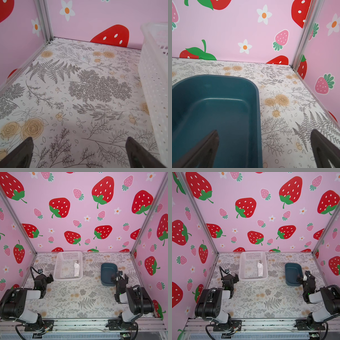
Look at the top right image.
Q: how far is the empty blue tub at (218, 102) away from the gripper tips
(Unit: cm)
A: 18.1
